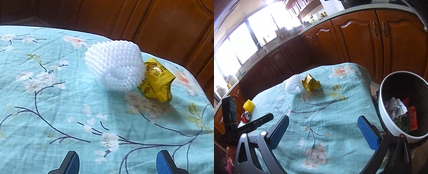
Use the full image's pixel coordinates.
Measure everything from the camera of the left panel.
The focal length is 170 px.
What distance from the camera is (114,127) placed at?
21.1 cm

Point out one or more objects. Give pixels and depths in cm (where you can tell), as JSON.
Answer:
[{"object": "white foam net", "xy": [116, 66]}, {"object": "yellow wrapper", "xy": [156, 83], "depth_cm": 25.1}]

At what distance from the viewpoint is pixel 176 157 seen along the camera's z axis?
0.654ft

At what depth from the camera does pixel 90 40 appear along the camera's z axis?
366 mm

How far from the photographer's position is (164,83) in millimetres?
246

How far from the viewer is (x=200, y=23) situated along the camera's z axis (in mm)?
638

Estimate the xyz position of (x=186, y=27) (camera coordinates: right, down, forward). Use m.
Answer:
(0.357, -0.289, 0.692)

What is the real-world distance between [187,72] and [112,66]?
0.256 m

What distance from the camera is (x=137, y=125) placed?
0.731ft

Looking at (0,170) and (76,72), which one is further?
(76,72)

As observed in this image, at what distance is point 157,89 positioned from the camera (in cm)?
25.4

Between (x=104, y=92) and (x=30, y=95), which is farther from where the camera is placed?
(x=104, y=92)

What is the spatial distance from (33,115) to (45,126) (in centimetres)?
2.1

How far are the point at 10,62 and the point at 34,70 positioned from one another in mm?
48

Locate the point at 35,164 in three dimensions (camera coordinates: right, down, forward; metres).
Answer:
(-0.074, 0.076, 0.148)

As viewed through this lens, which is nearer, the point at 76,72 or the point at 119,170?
the point at 119,170

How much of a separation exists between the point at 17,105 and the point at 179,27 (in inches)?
29.68

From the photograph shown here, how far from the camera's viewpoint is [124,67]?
0.744 ft
